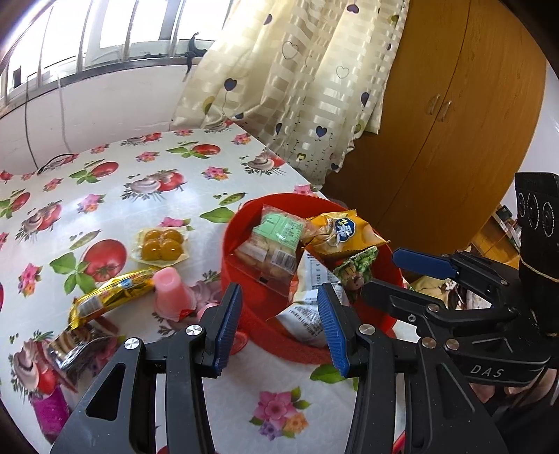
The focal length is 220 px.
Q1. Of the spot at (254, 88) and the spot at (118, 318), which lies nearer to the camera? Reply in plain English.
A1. The spot at (118, 318).

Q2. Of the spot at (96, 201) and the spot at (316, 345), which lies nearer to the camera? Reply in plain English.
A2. The spot at (316, 345).

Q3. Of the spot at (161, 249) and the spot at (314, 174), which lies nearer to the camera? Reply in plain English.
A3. The spot at (161, 249).

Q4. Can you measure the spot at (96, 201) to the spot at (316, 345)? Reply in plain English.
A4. Close to 15 in.

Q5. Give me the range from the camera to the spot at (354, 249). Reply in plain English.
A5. About 9 in from the camera.

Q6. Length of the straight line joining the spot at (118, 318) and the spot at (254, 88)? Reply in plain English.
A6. Estimated: 27 in.

